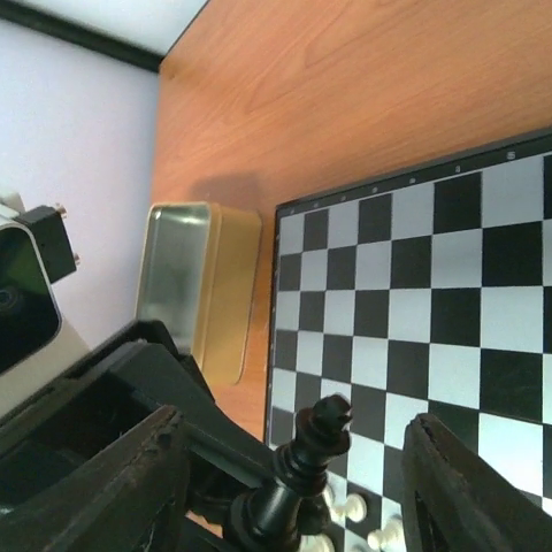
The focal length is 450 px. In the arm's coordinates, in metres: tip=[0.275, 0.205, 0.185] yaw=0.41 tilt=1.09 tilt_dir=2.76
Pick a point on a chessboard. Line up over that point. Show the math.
Chessboard: at (474, 288)
Going straight down, the gripper lands at: (304, 426)
Gap right in the picture ~ -0.055 m (measured in the arm's xy plane; from this camera angle, the point appears right of the landing spot)
Gap up in the picture ~ 0.052 m
Picture right, in the arm's axes = (cos(yaw), sin(yaw)) = (cos(0.41), sin(0.41)) = (0.917, 0.399)
Picture up, in the arm's axes = (-sin(yaw), cos(yaw)) = (-0.399, 0.917)
Move = gap right * picture right + gap up * picture up = -0.055 * (0.917, 0.399) + 0.052 * (-0.399, 0.917) = (-0.071, 0.026) m
Goal = tip + move = (0.275, 0.205) + (-0.071, 0.026) = (0.204, 0.231) m
Length of the move = sqrt((-0.071)**2 + 0.026**2) = 0.076 m
Lined up already (within 0.02 m)? 0.076 >= 0.02, so no
